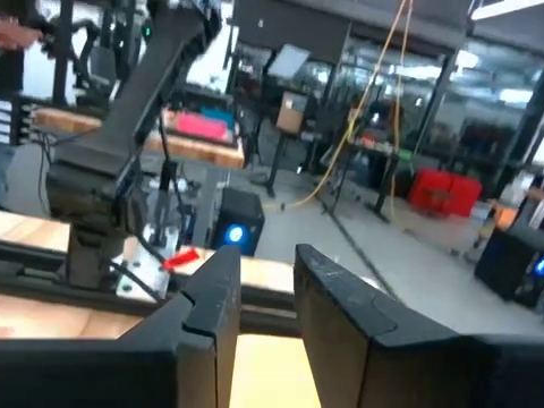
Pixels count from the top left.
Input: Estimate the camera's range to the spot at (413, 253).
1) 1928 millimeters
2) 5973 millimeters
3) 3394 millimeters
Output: 3
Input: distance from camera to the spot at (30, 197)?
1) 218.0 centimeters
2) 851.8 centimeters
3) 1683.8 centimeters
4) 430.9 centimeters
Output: 1
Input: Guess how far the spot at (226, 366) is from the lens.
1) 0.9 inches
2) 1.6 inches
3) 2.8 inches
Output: 3
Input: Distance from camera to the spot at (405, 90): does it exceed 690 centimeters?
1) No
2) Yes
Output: 1
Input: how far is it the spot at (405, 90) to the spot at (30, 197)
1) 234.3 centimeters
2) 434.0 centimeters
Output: 2
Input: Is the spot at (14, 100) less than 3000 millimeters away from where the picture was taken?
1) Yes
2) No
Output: 1
